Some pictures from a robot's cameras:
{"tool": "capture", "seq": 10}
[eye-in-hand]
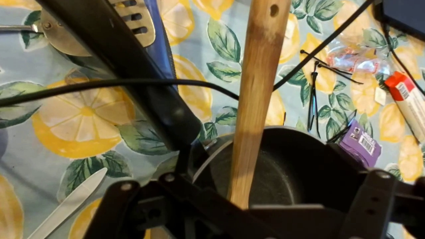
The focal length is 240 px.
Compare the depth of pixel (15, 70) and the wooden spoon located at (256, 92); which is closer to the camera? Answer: The wooden spoon located at (256, 92).
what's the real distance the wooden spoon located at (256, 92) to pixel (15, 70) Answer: 7.6 in.
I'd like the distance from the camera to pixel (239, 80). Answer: 11.3 in.
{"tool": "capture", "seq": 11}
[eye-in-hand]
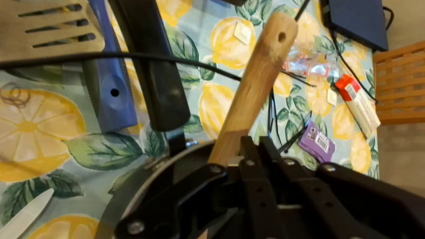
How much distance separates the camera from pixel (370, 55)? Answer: 20.8 in.
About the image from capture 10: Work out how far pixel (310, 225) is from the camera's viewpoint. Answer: 3.4 in.
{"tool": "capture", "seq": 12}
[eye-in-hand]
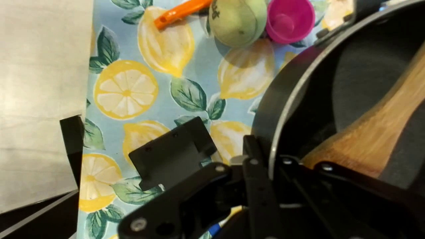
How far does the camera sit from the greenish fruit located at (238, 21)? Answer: 10.2 in.
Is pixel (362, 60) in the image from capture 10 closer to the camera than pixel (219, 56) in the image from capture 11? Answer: Nope.
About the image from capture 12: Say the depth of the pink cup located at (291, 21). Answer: 12.5 in.
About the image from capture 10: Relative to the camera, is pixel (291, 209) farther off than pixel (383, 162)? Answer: Nope.
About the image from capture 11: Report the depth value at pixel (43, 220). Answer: 7.4 in.
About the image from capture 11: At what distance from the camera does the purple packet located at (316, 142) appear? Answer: 14.4 in.
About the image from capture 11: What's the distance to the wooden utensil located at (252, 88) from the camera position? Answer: 6.6 in.
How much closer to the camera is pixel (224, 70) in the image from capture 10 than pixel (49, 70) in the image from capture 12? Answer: 30.2 in.
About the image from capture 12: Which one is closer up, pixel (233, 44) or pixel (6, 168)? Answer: Pixel (233, 44).
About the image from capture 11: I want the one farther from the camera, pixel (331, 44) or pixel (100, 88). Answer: Pixel (331, 44).
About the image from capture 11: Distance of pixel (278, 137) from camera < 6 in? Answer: Nope.
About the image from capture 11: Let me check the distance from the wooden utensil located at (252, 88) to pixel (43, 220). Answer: 7.4 in.
